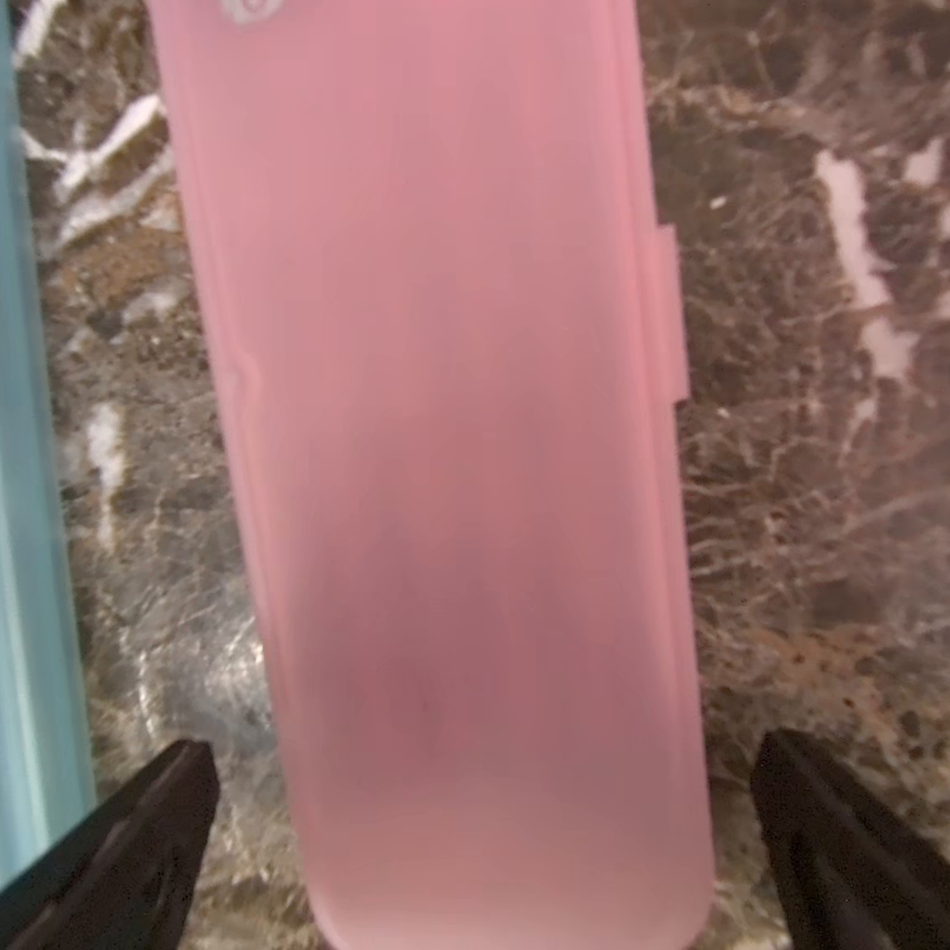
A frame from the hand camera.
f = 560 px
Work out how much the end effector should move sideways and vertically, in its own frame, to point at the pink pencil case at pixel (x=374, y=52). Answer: Left 1.7cm; up 10.2cm.
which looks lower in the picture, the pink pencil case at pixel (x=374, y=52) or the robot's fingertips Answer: The robot's fingertips.
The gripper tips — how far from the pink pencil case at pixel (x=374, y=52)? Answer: 11.3cm.
